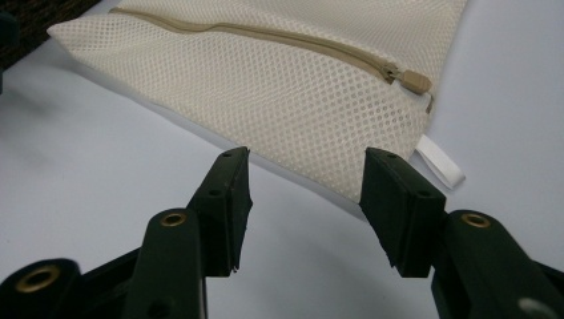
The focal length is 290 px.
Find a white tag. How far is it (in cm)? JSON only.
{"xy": [439, 162], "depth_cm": 16.3}
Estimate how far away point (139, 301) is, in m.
0.049
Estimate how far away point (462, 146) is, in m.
0.170
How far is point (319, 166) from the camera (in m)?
0.157
